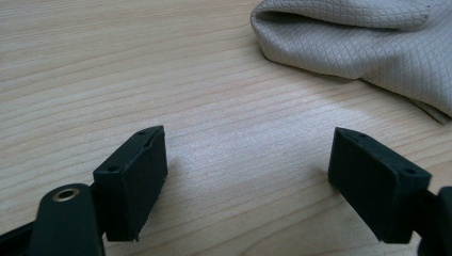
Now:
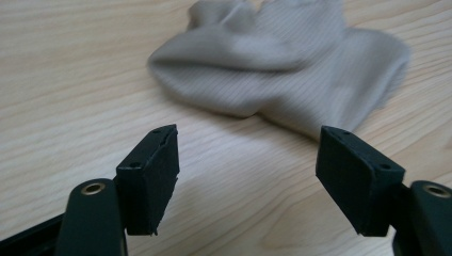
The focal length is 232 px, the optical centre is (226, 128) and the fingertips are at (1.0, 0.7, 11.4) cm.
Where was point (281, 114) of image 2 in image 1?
[392, 79]
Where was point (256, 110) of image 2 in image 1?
[362, 73]
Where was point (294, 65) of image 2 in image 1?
[417, 23]
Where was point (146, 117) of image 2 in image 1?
[239, 74]
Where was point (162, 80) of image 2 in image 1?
[263, 35]
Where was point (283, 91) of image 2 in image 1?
[400, 51]
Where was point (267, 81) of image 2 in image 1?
[381, 40]
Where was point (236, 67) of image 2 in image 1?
[346, 24]
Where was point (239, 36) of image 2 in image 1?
out of view
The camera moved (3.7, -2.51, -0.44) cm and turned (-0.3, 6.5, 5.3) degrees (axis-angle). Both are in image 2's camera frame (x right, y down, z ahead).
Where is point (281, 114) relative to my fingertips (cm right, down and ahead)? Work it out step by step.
In image 1: (392, 79)
Lens distortion: small
Without the rotation = (392, 79) rotated by (0.3, -6.5, -5.3) degrees = (350, 68)
Disparity in x = 350 - 281 = 69 px
Pixels from centre = 350 - 226 = 124 px
Depth = (focal length * move right - pixels from centre * move ahead) / disparity = (232 * 3.7 - 124 * (-0.44)) / 69 = (858.4 - (-54.56)) / 69 = 912.96 / 69 = 13.2 cm
Right of the camera = (x - centre x) * depth / focal length = (281 - 226) * 13.2 / 232 = 3.1 cm
Down from the camera = (y - centre y) * depth / focal length = (114 - 128) * 13.2 / 232 = -0.8 cm
Offset = (right, down, depth) - fingertips = (3.1, -0.8, 13.2) - (1.0, 0.7, 11.4) = (2.1, -1.5, 1.8) cm
Between the fingers? no
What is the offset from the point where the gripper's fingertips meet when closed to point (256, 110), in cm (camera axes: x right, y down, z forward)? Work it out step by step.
In image 1: (362, 73)
Lens distortion: small
Without the rotation = (362, 73) rotated by (0.3, -6.5, -5.3) degrees = (324, 64)
Disparity in x = 324 - 256 = 68 px
Pixels from centre = 324 - 226 = 98 px
Depth = (focal length * move right - pixels from centre * move ahead) / disparity = (232 * 3.7 - 98 * (-0.44)) / 68 = (858.4 - (-43.12)) / 68 = 901.52 / 68 = 13.3 cm
Right of the camera = (x - centre x) * depth / focal length = (256 - 226) * 13.3 / 232 = 1.7 cm
Down from the camera = (y - centre y) * depth / focal length = (110 - 128) * 13.3 / 232 = -1.0 cm
Offset = (right, down, depth) - fingertips = (1.7, -1.0, 13.3) - (1.0, 0.7, 11.4) = (0.7, -1.7, 1.9) cm
Between the fingers? no
